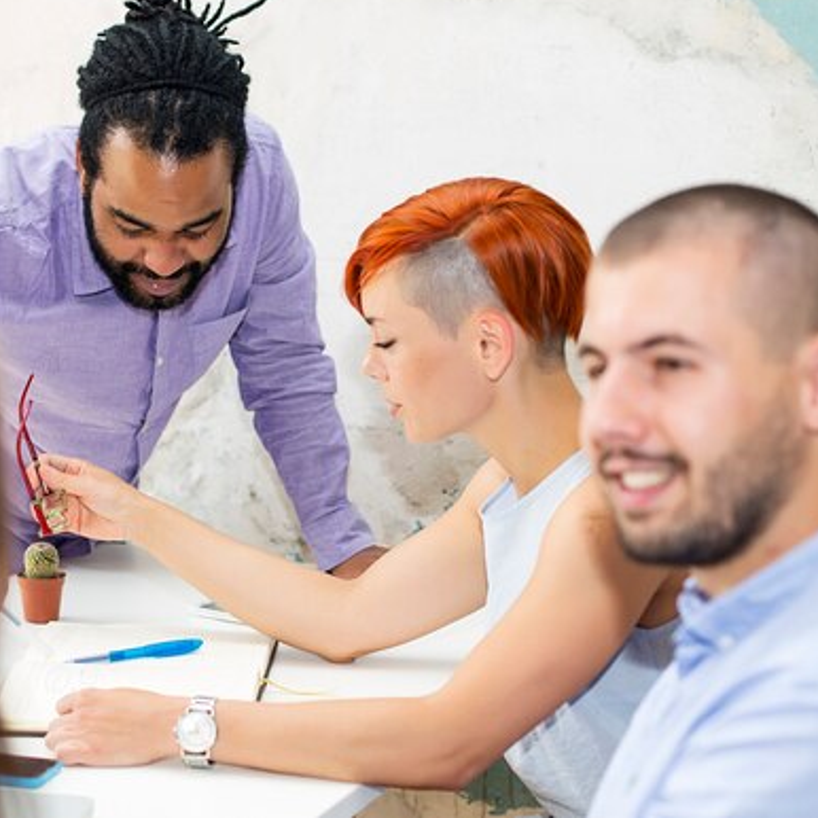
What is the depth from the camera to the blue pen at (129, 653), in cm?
200.4
